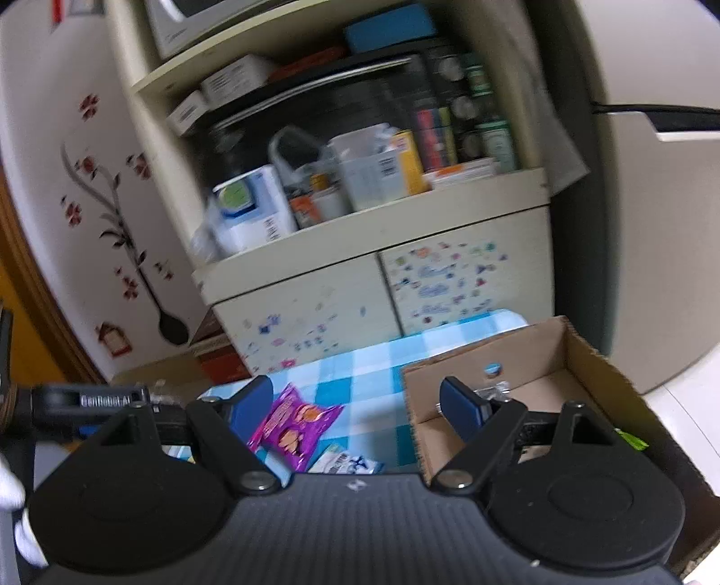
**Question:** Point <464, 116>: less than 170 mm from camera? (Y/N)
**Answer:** N

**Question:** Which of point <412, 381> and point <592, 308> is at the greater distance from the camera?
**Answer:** point <592, 308>

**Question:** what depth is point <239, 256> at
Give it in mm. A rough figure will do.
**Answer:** 449

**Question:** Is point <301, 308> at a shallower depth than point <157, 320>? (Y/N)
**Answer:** Y

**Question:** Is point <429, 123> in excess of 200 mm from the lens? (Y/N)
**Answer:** Y

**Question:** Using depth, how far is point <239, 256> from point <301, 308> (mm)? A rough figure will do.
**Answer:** 118

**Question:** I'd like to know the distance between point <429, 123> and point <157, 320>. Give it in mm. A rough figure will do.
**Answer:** 1066

